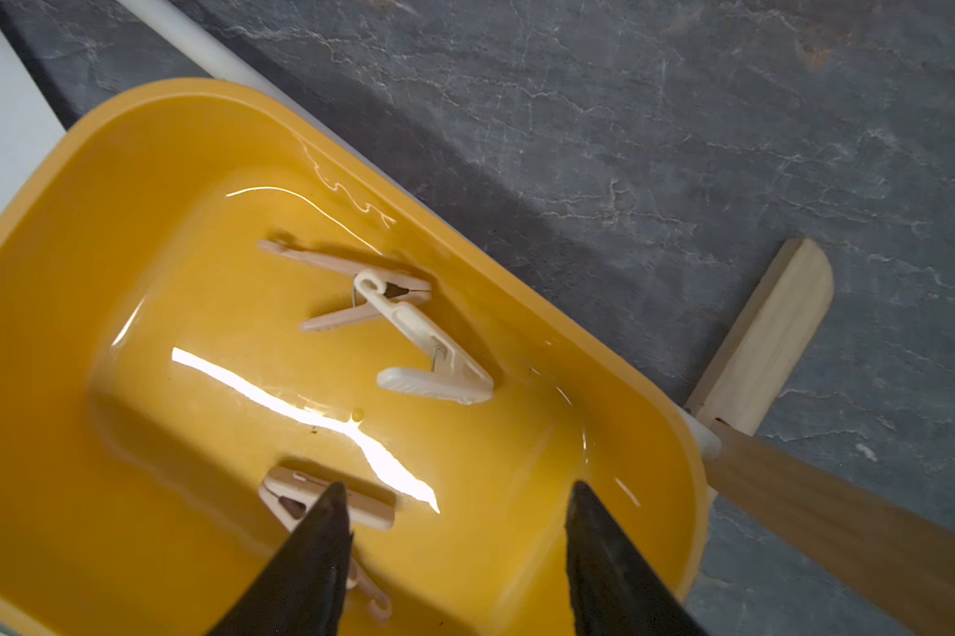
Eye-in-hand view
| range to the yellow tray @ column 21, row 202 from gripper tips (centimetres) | 15.0 |
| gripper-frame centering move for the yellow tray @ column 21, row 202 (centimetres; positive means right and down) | (-13.0, -5.0) |
